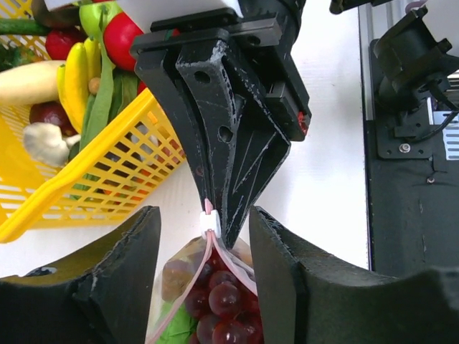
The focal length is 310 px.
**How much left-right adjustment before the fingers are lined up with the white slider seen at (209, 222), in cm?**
right 0.3 centimetres

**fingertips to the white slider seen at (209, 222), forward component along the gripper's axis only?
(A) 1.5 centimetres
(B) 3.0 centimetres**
(A) 1.5 centimetres

